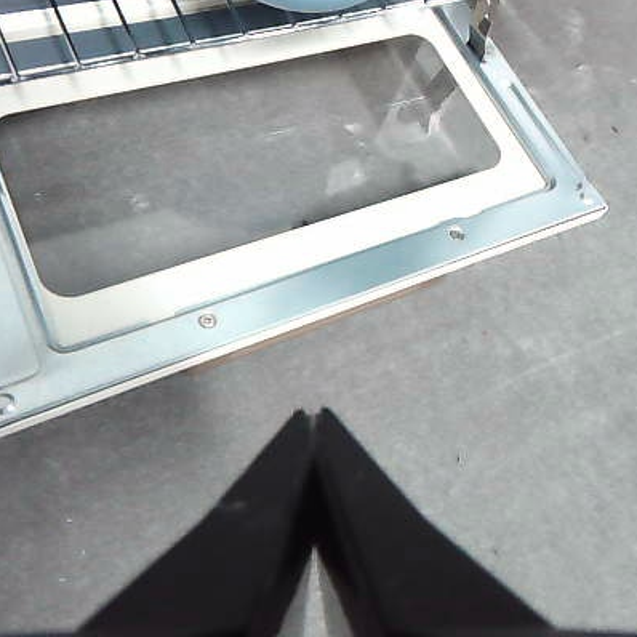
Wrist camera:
Laterally, the cream Toshiba oven at (165,172) lies away from the gripper tips by 0.075 metres to the left.
The approach depth from the fingertips to the cream Toshiba oven at (165,172) is about 0.246 metres.
